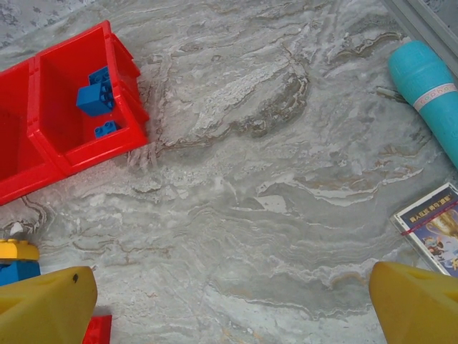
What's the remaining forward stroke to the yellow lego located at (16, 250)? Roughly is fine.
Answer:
8 inches.
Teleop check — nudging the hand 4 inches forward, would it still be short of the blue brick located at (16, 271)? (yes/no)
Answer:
Yes.
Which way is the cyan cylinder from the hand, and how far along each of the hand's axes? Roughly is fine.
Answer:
8 inches to the right, 2 inches up and 9 inches forward.
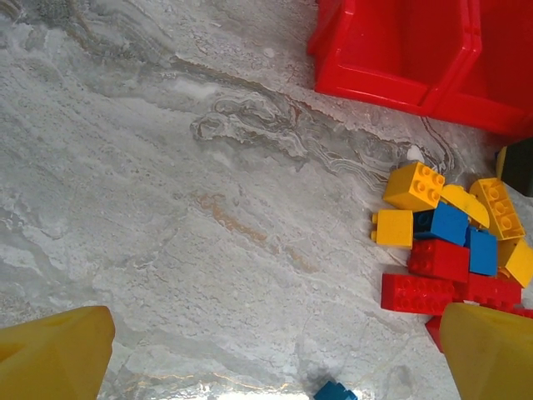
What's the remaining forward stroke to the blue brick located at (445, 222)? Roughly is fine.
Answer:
7 inches.
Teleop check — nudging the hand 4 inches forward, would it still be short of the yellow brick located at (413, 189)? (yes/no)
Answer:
Yes.
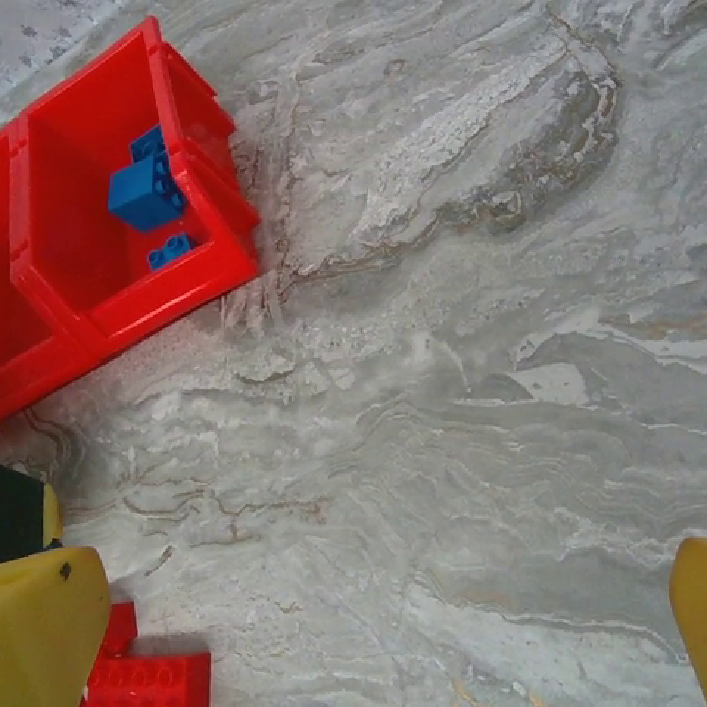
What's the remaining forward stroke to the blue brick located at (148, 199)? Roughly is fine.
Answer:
13 inches.
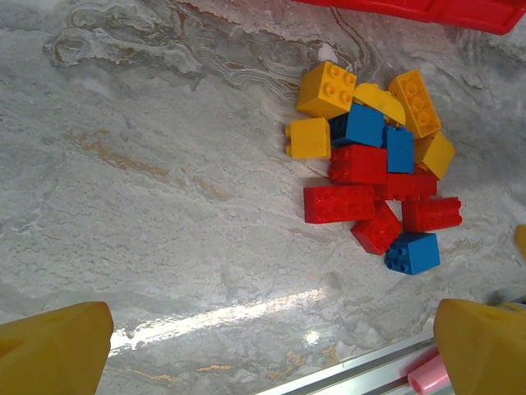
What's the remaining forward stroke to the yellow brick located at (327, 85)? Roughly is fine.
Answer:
8 inches.
